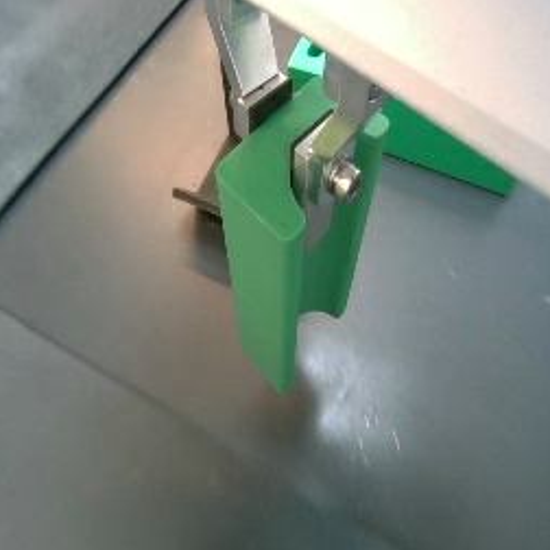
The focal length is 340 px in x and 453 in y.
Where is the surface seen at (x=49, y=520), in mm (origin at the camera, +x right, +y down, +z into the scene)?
(-113, 92, 167)

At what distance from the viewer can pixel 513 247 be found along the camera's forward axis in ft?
0.98

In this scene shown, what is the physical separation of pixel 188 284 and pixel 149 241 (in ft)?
0.18

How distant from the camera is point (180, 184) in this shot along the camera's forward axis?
342mm

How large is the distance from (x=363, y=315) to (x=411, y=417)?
6.7cm

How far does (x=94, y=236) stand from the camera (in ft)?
1.04

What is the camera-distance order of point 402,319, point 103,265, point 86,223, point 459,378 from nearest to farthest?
point 459,378, point 402,319, point 103,265, point 86,223

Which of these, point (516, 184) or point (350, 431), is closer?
point (350, 431)

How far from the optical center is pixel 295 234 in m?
0.11

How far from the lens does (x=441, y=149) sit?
324mm

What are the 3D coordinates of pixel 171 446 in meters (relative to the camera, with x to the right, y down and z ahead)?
(-0.066, 0.081, 0.214)

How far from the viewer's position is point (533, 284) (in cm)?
28.4

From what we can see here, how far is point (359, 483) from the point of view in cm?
22.5

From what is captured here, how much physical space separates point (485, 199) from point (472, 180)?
19mm

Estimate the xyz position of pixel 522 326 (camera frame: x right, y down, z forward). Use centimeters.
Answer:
(19.5, 3.0, 26.8)

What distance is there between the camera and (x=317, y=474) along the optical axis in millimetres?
228

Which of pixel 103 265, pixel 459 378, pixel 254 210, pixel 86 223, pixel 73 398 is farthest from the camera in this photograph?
pixel 86 223

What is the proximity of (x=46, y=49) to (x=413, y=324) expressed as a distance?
431mm

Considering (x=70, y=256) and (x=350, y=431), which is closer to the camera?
(x=350, y=431)

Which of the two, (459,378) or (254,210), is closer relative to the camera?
(254,210)

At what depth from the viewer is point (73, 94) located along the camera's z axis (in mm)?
379

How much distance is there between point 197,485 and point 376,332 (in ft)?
0.51

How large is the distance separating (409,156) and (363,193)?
222 mm
